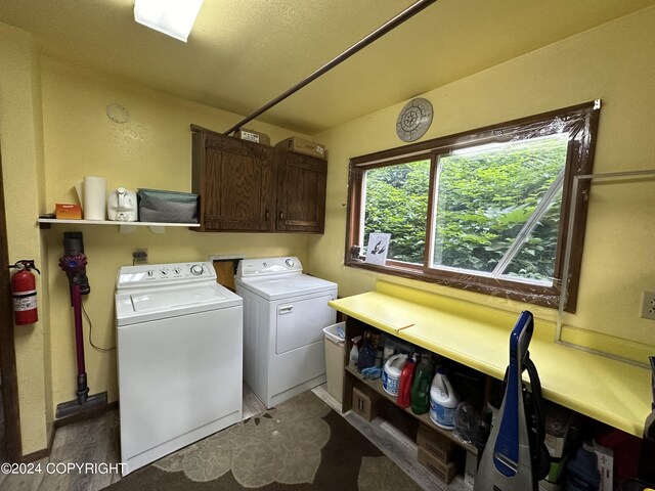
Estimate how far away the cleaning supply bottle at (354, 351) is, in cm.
193.0
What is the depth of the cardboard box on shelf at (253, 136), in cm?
216.4
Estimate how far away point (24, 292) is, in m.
1.342
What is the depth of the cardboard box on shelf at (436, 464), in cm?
143.6
